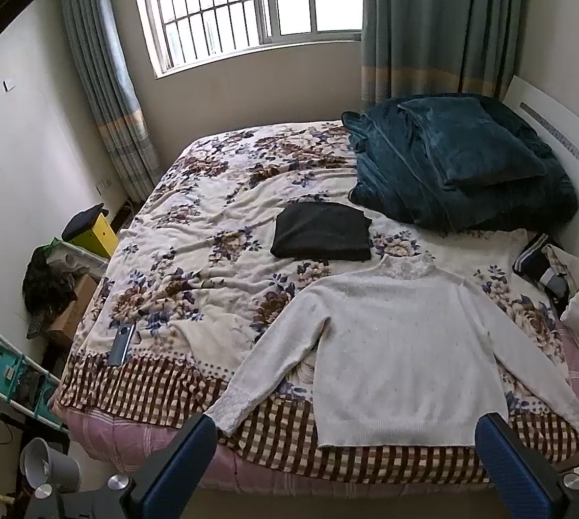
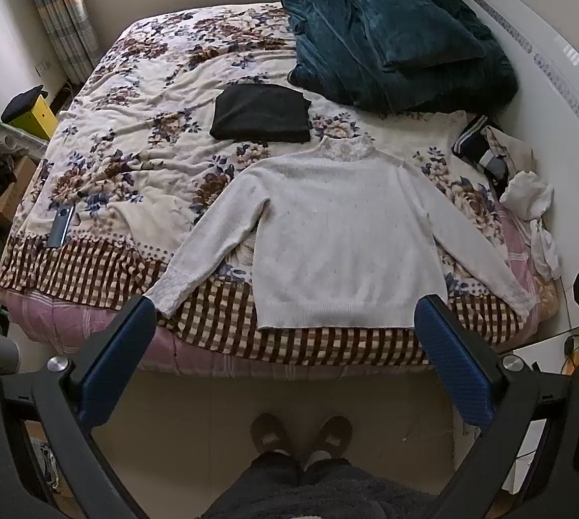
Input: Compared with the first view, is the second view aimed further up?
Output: no
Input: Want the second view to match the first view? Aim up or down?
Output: up
